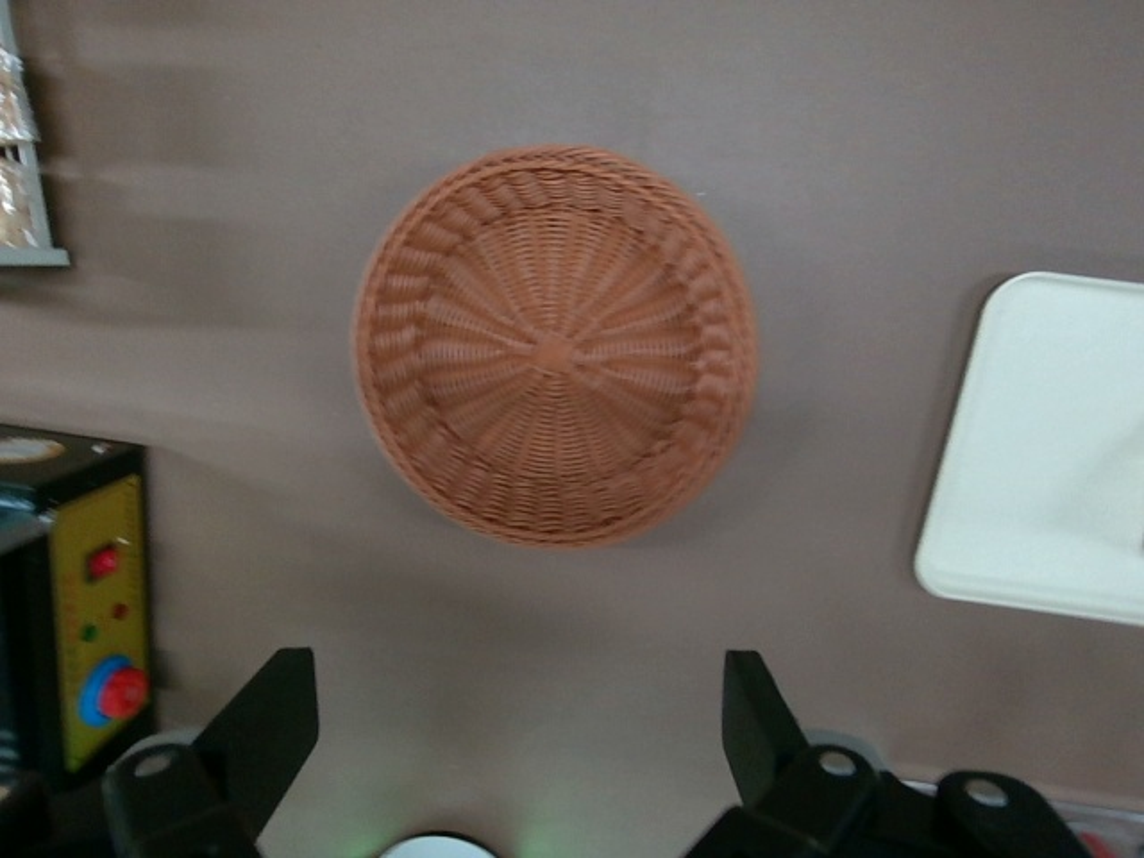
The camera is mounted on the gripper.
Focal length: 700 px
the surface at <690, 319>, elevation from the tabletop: 1.6 cm.
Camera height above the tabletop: 55.1 cm.
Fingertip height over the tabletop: 40.7 cm.
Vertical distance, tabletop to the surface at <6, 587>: 13.5 cm.
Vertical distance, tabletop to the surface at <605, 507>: 3.6 cm.
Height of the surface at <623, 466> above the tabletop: 1.5 cm.
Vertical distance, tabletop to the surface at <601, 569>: 0.0 cm.
